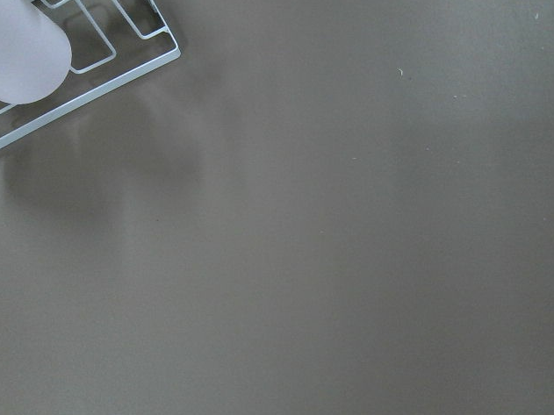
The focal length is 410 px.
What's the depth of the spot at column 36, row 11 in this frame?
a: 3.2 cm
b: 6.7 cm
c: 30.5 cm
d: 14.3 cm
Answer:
c: 30.5 cm
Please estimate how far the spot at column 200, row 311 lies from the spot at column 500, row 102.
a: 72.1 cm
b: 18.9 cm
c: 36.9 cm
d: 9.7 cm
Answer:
c: 36.9 cm
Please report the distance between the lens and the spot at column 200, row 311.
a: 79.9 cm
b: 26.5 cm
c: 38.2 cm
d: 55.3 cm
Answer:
c: 38.2 cm
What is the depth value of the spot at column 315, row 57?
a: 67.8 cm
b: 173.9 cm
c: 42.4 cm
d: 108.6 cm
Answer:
c: 42.4 cm
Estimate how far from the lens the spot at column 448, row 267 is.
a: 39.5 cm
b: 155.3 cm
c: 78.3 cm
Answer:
a: 39.5 cm
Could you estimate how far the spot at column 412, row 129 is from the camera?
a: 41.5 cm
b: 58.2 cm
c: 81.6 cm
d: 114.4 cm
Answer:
a: 41.5 cm
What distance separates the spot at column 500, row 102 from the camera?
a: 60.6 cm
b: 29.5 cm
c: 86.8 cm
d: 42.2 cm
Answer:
d: 42.2 cm
